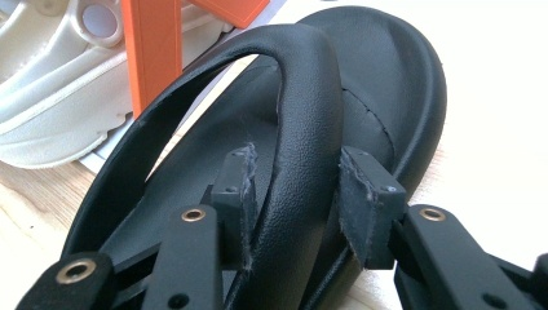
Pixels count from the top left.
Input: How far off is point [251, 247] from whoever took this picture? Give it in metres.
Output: 0.076 metres.
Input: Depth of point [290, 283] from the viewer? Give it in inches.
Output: Close to 3.0 inches.
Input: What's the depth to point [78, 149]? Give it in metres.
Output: Close to 0.169 metres.
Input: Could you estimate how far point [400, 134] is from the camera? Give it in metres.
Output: I'd say 0.108 metres.
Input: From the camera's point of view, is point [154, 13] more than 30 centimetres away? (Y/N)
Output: N
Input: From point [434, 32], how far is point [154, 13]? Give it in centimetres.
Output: It's about 16.5 centimetres.
